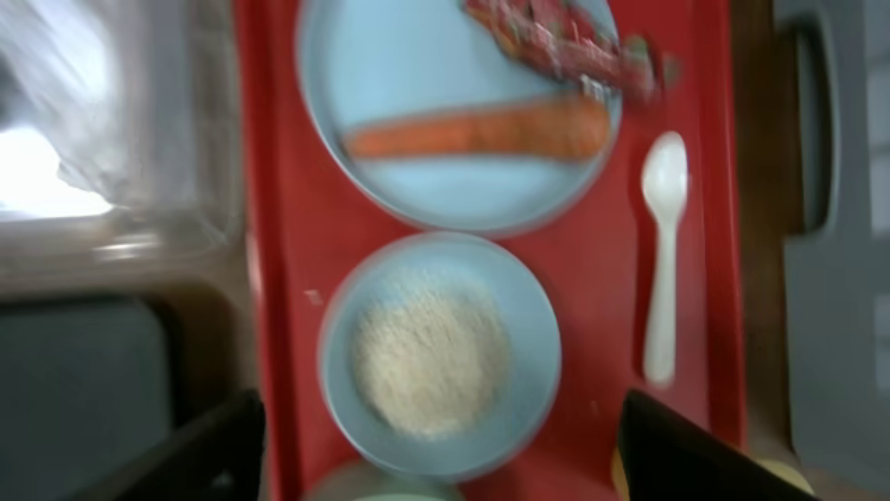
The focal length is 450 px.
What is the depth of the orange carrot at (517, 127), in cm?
24.4
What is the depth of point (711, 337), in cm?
30.4
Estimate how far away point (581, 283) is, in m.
0.286
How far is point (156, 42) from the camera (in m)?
0.231
